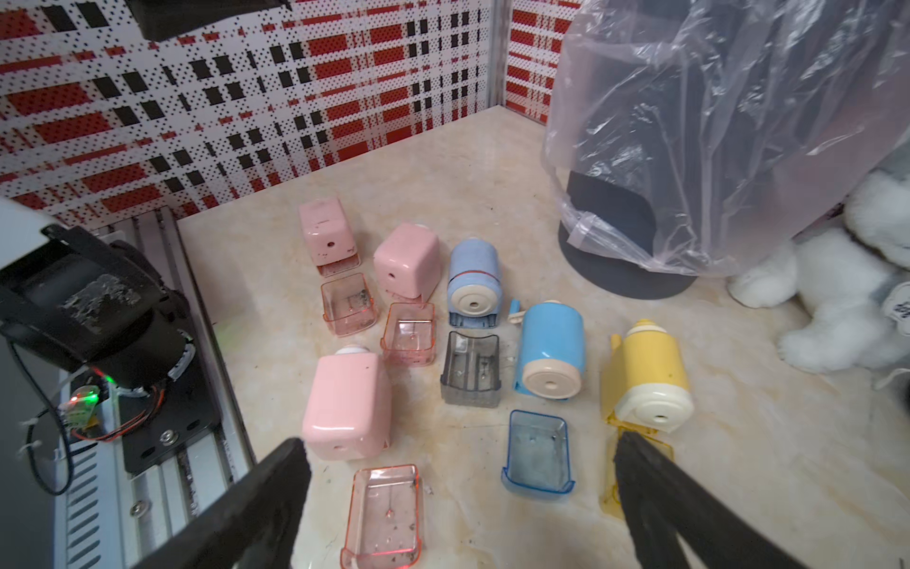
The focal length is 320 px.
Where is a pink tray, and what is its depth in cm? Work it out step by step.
Location: (384, 512)
Endpoints: (348, 516), (420, 516)
Span in pixels = 420 - 348 = 72 px
Real span ≈ 5.9 cm
Distance = focal length * real span / span in pixels = 320 * 5.9 / 72 = 26.2 cm
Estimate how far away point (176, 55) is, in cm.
43.8
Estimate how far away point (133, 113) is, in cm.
44.2
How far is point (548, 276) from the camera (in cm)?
43.6
